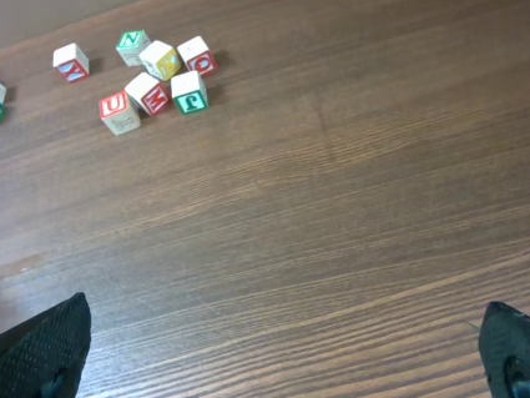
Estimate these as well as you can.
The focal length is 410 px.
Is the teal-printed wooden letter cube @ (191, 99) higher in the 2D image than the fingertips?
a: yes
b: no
a: yes
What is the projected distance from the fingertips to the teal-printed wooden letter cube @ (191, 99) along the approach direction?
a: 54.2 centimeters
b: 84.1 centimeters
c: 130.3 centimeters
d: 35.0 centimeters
d: 35.0 centimeters
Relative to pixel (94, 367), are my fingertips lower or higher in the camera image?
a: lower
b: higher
b: higher
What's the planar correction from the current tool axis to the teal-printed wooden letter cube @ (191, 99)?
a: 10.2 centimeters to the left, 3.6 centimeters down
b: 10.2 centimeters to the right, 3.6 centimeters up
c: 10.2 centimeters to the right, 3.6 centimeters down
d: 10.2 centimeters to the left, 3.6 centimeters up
a: 10.2 centimeters to the left, 3.6 centimeters down
